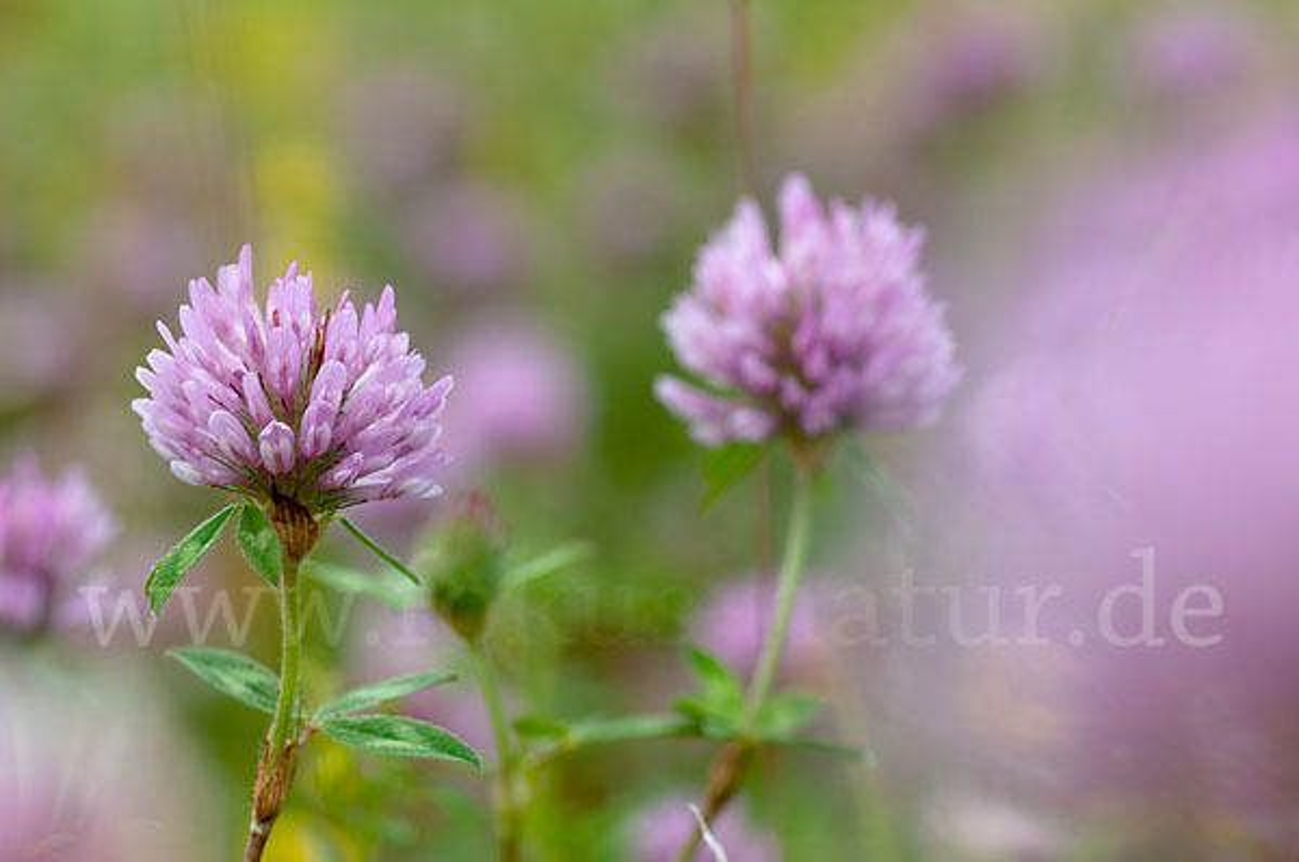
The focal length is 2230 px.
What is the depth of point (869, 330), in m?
0.20
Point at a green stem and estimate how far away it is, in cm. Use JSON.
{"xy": [784, 596], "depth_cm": 20.1}
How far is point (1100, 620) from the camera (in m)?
0.17
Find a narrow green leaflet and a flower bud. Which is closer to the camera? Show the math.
Narrow green leaflet: at (399, 737), depth ≈ 17.3 cm
Flower bud: at (466, 566), depth ≈ 20.5 cm
Compare the depths: 17.3 < 20.5
Closer: narrow green leaflet
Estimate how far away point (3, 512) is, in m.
0.21
